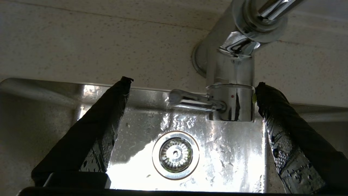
Checking: how far is the drain at (175, 154) from my camera right now?
=> around 435 millimetres
Which of the two, the surface at (197, 129) or the surface at (313, 74), is further from the camera?
=> the surface at (197, 129)
What's the camera depth reading for the surface at (188, 145)?
=> around 440 millimetres
Looking at this photo, what's the depth of the surface at (170, 29)?
=> around 235 millimetres
Which is closer: the surface at (323, 44), the surface at (240, 103)?
=> the surface at (240, 103)
Find the depth of the surface at (185, 62).
=> around 238 millimetres
